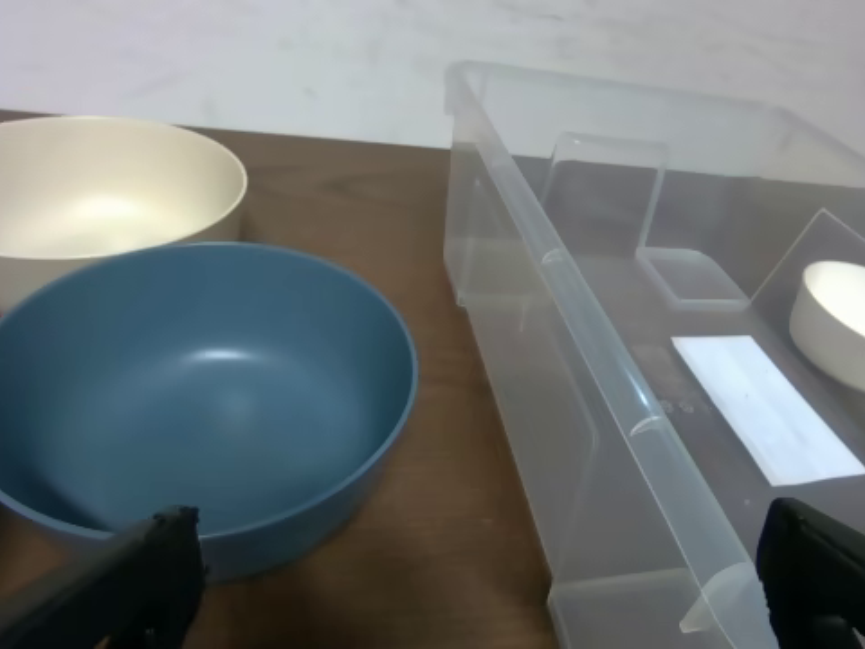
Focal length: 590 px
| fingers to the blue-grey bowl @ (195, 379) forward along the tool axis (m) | 0.19 |
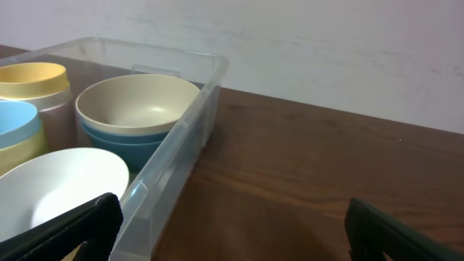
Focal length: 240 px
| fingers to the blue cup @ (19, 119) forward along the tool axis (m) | 0.16 |
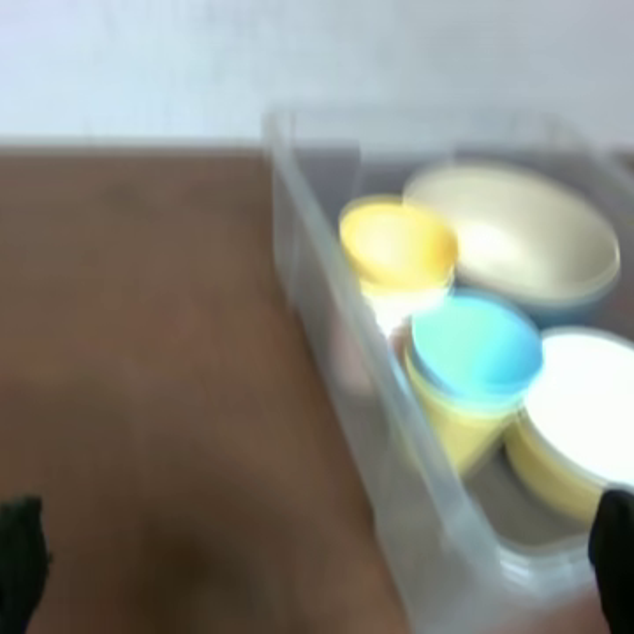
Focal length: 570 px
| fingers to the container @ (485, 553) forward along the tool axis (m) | 0.08 |
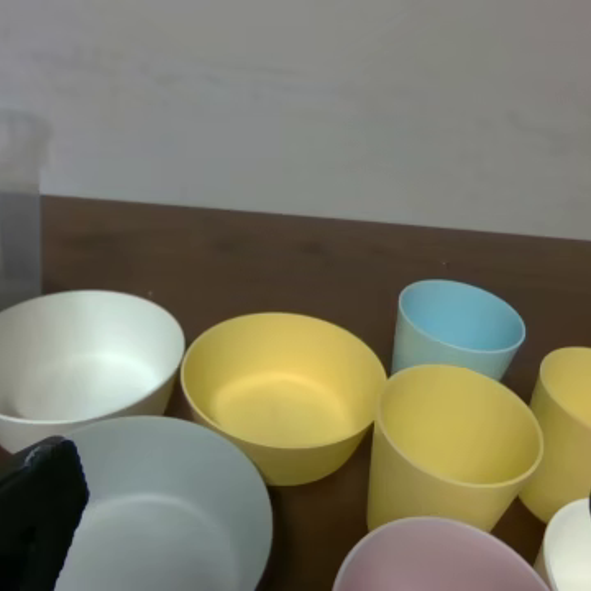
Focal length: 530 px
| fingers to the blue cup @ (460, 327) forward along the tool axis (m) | 0.24 |
